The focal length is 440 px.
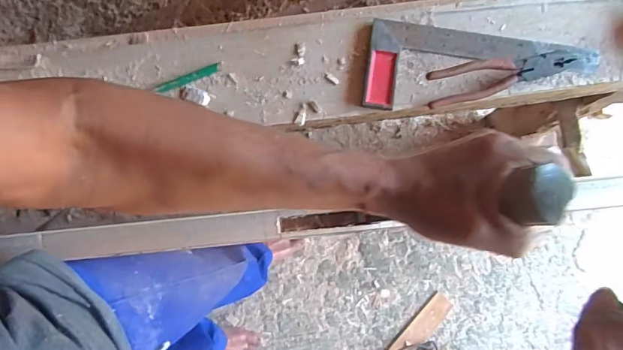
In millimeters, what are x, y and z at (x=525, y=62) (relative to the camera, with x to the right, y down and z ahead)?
(275, -144, 566)

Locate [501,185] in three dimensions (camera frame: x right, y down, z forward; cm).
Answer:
(12.1, 0.6, 28.0)

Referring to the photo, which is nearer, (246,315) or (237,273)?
(237,273)

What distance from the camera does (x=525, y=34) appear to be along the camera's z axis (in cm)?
59.4

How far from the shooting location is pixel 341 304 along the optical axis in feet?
3.98

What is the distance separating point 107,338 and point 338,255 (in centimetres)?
83.5

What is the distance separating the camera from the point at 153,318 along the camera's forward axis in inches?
22.07

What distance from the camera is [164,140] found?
27.7 centimetres

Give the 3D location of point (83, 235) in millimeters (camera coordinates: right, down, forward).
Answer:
(-252, 67, 488)

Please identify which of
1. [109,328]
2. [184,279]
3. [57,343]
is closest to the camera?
[57,343]

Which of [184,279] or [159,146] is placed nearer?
[159,146]

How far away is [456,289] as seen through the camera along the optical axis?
121.6cm

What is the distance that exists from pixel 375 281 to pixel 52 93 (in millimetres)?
1078

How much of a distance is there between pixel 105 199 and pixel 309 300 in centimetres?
99.1

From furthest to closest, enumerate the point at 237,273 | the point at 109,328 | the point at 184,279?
the point at 237,273
the point at 184,279
the point at 109,328

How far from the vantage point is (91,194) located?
281mm

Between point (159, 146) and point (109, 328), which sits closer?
point (159, 146)

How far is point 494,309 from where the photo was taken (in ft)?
3.96

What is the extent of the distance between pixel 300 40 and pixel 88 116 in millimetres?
386

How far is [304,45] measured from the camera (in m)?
0.60

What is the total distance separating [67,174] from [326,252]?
100.5 centimetres

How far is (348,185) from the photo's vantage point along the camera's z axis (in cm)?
31.0

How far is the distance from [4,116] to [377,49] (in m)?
0.46
